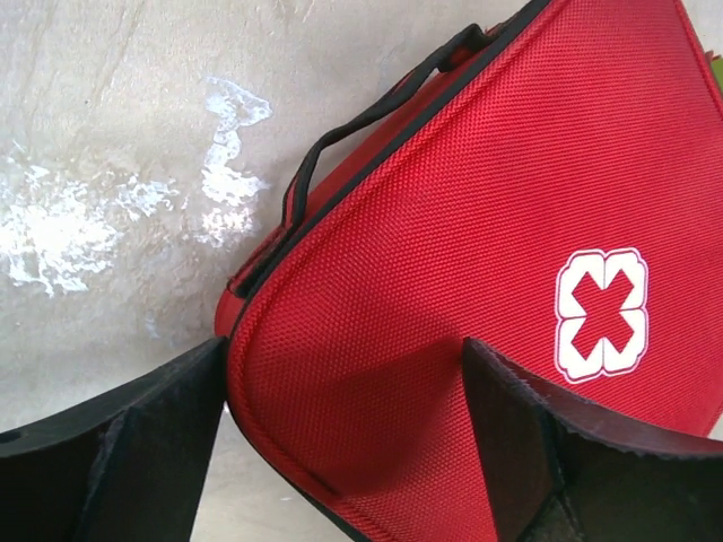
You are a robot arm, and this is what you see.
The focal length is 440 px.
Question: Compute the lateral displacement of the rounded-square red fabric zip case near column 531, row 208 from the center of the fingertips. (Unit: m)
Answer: 0.069m right

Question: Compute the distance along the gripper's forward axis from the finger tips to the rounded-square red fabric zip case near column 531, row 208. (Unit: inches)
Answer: Roughly 1.8in

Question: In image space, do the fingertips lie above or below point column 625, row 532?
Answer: Above

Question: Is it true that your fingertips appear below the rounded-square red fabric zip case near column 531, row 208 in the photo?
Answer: Yes

